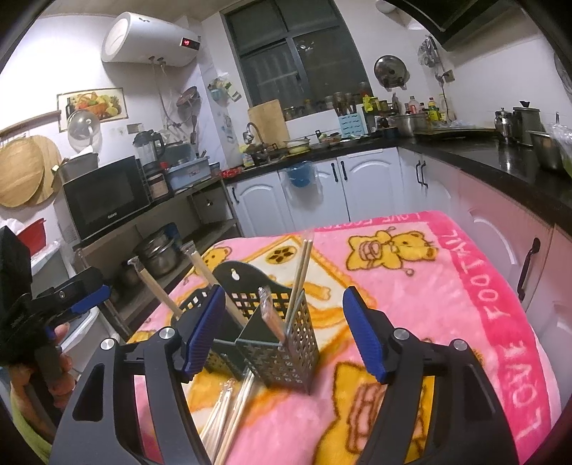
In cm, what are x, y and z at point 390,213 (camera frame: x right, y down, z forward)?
(71.8, -14.9, 135.5)

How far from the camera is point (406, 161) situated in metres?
1.062

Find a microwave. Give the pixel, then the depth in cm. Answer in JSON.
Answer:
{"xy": [107, 200], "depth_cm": 70.3}

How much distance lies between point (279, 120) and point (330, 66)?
0.728 m

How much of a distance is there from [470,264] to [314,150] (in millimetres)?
1342

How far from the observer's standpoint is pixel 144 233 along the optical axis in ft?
4.119

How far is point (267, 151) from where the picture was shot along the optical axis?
1.844m

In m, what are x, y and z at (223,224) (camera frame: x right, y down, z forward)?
(-0.455, -0.084, 1.627)

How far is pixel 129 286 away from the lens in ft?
3.211

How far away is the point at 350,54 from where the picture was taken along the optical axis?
1.395 meters

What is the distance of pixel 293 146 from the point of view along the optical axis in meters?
1.645

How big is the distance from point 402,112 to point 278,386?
194.2 cm

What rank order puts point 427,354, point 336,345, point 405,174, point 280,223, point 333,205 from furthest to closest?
1. point 280,223
2. point 333,205
3. point 405,174
4. point 336,345
5. point 427,354

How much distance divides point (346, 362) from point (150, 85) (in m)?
2.070

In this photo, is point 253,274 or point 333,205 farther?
point 333,205

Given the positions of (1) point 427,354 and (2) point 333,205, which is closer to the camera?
(1) point 427,354

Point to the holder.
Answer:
(275,336)

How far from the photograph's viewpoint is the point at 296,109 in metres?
1.755

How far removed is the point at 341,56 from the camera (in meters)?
1.433
